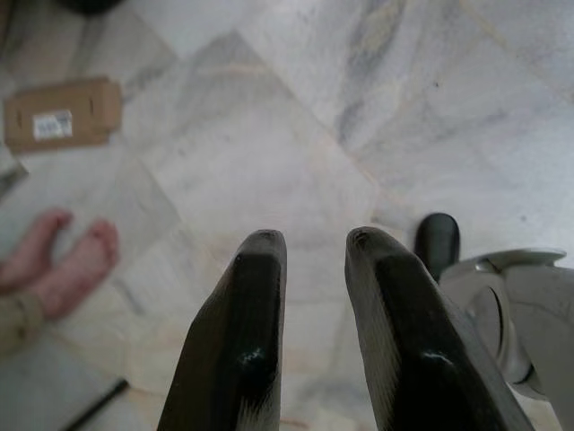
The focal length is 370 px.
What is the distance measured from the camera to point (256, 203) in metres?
0.69

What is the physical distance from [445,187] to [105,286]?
2.359 feet

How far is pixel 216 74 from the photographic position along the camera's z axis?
73.0cm

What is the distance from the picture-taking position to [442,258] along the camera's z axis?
0.57 meters

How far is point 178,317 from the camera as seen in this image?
727mm

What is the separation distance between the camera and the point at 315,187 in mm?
660

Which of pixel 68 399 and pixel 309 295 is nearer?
pixel 309 295

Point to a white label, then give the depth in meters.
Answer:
(63, 114), 0.813 meters

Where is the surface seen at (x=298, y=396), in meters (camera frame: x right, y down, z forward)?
(0.017, 0.333, 0.646)

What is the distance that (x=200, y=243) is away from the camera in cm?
71.2

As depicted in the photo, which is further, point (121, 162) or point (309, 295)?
point (121, 162)

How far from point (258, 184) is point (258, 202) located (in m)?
0.03

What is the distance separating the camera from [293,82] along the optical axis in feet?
2.25

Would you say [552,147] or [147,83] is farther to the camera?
[147,83]

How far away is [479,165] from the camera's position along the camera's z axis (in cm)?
60.1

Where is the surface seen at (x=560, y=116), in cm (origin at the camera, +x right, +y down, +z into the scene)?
(44.3, -15.6, 58.4)

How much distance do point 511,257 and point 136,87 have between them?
0.78 m
